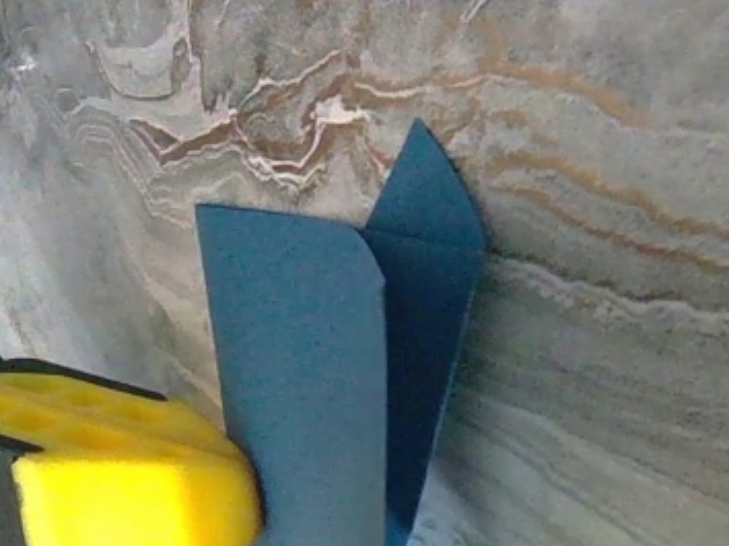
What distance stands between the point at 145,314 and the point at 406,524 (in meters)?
0.09

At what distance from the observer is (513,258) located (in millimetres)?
84

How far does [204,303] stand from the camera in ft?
0.49

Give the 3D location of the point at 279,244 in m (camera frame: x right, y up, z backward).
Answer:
(-0.013, 0.004, -0.118)

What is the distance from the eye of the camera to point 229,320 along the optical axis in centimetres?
13.7

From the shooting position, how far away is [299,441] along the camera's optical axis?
12.2cm

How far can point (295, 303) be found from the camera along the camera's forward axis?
11.7 cm

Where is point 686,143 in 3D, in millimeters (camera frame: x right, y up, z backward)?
(26, 10, -67)

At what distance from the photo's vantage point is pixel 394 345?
0.10m

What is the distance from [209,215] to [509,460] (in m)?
0.07

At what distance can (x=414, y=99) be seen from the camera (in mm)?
92

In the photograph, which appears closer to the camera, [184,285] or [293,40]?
[293,40]

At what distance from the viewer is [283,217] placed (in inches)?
4.55

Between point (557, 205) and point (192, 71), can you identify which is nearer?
point (557, 205)

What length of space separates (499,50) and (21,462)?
3.60 inches

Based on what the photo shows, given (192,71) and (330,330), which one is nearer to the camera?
(330,330)

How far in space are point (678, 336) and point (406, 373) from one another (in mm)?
39

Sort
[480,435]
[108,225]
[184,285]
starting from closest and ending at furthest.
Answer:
[480,435]
[184,285]
[108,225]

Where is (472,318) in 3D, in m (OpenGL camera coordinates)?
(0.012, -0.005, -0.091)

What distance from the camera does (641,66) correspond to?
6.9cm

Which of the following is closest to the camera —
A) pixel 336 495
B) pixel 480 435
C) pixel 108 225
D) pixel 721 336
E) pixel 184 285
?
pixel 721 336
